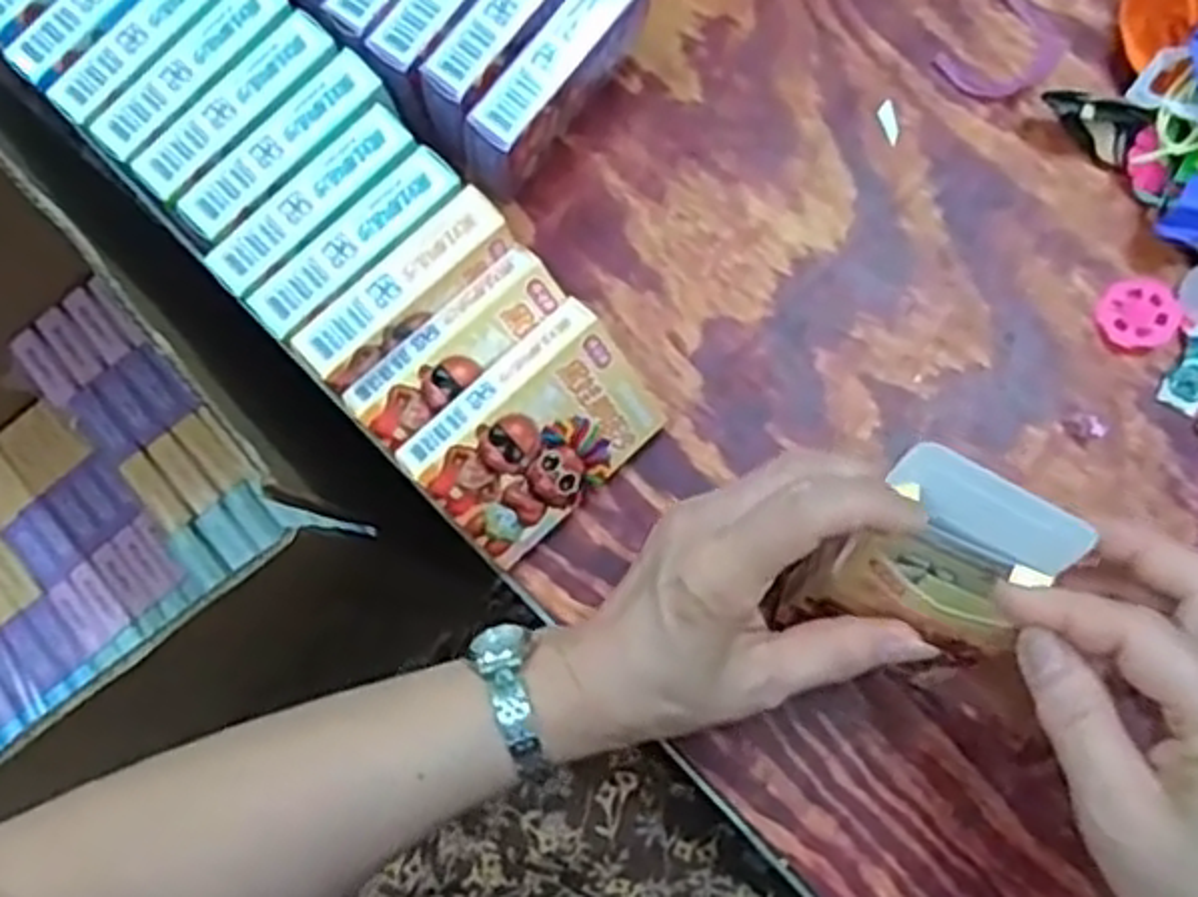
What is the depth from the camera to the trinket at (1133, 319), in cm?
47.8
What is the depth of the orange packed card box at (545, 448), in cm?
44.5
